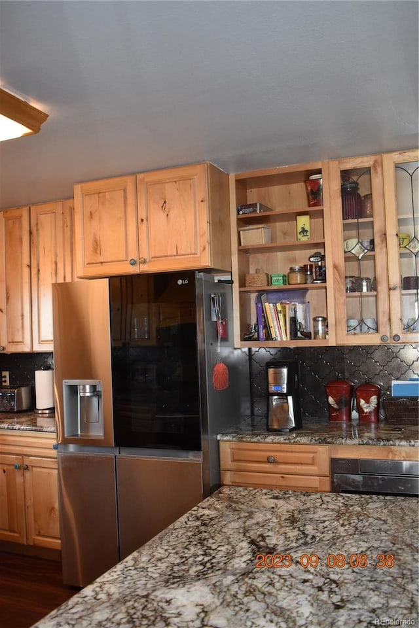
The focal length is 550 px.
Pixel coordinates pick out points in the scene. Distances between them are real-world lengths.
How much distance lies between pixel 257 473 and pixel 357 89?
6.51ft

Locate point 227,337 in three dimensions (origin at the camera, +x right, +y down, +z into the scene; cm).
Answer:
(11, 14, 330)

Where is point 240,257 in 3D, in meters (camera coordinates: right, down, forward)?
(0.19, -0.35, 3.42)

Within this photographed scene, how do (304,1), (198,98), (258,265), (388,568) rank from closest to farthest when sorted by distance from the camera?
(388,568), (304,1), (198,98), (258,265)

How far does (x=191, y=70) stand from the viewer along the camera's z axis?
201cm

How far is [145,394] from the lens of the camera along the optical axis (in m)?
3.09

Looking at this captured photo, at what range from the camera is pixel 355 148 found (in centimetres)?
297

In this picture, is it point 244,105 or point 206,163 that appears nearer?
point 244,105

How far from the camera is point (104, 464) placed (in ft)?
10.5

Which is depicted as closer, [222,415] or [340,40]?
[340,40]

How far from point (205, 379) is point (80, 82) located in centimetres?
160

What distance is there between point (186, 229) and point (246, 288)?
21.6 inches

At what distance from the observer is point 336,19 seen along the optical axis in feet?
5.65

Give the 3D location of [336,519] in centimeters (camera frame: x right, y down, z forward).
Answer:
(36, 58, 155)

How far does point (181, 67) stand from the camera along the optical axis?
199 centimetres

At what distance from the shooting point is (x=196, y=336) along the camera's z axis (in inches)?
117

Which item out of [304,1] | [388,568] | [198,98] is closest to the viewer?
[388,568]

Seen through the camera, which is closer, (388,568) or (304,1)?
(388,568)

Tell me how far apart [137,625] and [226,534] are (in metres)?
0.47

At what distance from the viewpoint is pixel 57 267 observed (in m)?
3.90

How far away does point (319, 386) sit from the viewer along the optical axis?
3.49 metres

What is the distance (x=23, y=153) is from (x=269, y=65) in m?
1.46

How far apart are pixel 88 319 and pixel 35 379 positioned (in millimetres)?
1103
